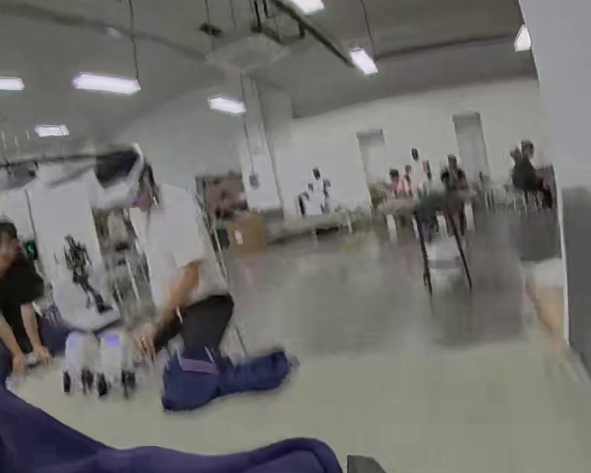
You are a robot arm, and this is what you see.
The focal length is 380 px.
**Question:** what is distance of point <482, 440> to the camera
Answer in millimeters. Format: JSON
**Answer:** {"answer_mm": 543}

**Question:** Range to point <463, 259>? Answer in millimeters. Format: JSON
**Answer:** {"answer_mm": 2854}

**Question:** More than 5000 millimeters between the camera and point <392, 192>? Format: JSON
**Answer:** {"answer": true}

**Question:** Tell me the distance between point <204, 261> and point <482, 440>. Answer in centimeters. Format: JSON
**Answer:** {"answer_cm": 125.4}

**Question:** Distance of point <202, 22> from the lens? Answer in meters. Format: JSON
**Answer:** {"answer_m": 7.727}

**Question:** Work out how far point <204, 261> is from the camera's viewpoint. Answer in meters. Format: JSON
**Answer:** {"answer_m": 1.557}

